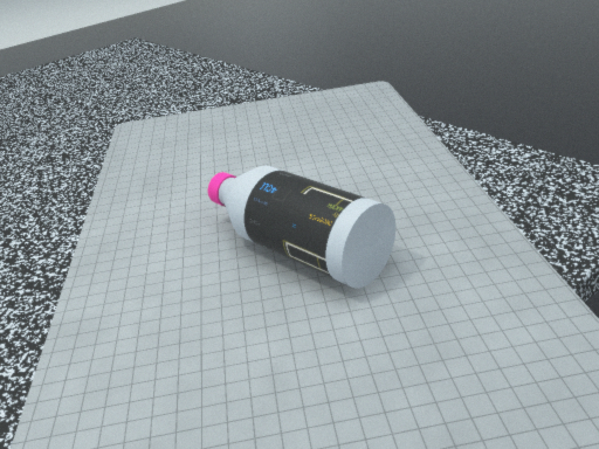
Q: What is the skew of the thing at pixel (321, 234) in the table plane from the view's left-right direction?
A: 43°
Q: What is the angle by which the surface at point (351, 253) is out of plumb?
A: 0°
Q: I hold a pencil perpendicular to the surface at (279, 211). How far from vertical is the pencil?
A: 49°
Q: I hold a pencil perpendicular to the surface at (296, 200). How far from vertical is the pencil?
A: 26°
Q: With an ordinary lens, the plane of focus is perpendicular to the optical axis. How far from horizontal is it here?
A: 58°
